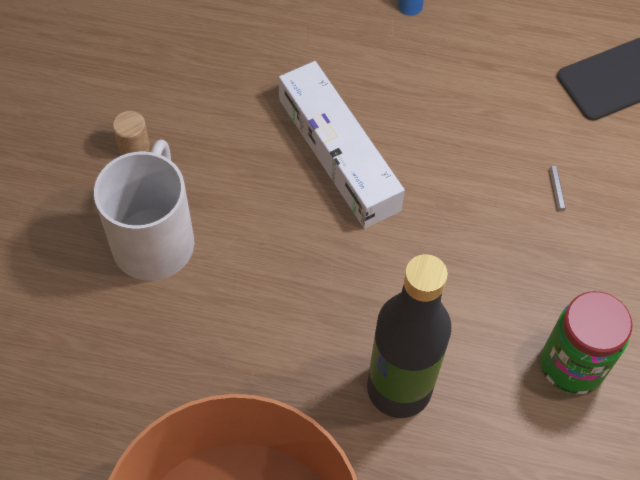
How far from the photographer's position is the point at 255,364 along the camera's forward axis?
977 millimetres

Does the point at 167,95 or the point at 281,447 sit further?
the point at 167,95

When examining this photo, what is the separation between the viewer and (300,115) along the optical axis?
1.075 metres

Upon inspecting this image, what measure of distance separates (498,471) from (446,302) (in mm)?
168

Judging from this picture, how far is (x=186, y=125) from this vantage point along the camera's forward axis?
1.103 meters

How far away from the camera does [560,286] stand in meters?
1.021

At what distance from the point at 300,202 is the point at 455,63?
0.243m

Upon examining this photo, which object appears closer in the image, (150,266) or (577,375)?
(577,375)

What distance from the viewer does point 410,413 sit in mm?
946

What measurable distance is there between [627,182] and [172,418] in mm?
532

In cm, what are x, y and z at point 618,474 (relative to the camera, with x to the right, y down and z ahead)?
(26.3, 20.7, 93.3)

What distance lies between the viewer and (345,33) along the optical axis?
3.825ft

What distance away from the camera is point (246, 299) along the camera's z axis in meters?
1.008

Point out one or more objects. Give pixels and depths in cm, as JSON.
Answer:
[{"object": "jar", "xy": [586, 342], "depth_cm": 88.3}, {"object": "mug", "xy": [143, 202], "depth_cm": 103.6}]

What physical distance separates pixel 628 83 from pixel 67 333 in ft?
2.086

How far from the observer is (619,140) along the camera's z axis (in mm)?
1104

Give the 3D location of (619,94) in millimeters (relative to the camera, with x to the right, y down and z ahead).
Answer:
(318, -154, 1122)

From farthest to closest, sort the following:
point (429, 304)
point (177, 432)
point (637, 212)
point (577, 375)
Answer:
point (637, 212) > point (577, 375) > point (177, 432) > point (429, 304)
